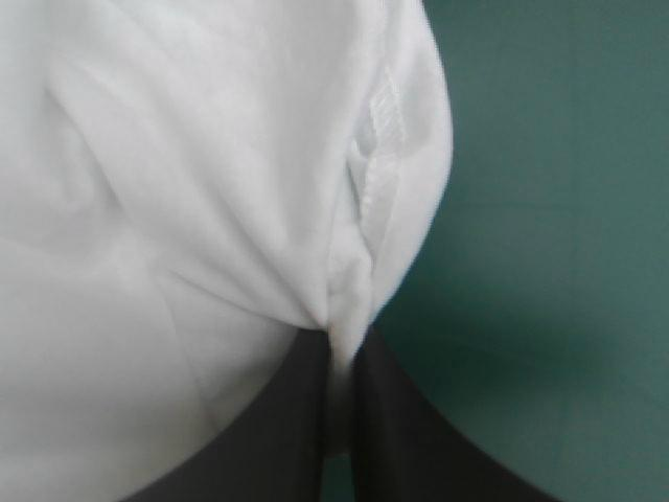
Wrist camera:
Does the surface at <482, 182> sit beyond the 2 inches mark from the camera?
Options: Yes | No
Yes
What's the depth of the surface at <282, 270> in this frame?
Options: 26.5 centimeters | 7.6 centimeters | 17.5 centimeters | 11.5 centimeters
11.5 centimeters
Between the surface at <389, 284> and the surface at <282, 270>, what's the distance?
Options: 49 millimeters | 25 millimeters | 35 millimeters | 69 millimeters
25 millimeters
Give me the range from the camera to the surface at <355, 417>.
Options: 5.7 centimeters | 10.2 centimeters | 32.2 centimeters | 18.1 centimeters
10.2 centimeters
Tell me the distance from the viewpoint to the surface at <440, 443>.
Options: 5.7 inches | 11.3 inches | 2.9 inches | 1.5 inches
2.9 inches
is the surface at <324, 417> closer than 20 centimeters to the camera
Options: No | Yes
Yes
